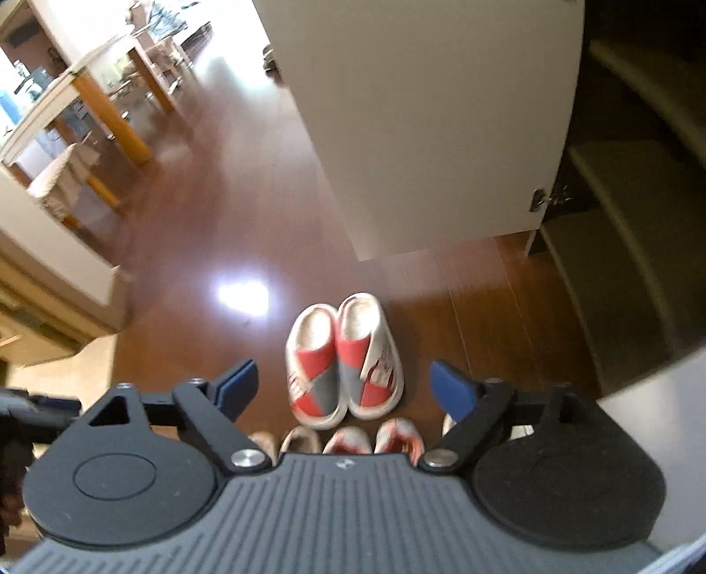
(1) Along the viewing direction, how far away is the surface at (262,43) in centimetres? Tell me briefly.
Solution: The depth of the surface at (262,43) is 203.8 cm.
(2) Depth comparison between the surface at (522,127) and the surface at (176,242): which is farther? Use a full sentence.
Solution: Between the surface at (522,127) and the surface at (176,242), the greater distance from the camera belongs to the surface at (176,242).
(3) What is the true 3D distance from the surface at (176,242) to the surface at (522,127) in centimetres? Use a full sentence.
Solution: The surface at (176,242) and the surface at (522,127) are 106.9 cm apart.
